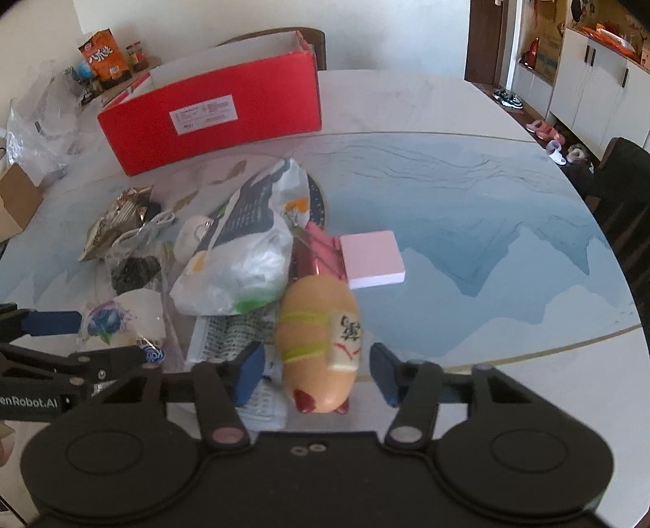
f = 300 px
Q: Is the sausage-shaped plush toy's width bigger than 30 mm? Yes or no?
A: yes
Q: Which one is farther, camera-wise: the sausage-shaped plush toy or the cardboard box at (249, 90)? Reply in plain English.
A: Between the cardboard box at (249, 90) and the sausage-shaped plush toy, the one that lies farther from the camera is the cardboard box.
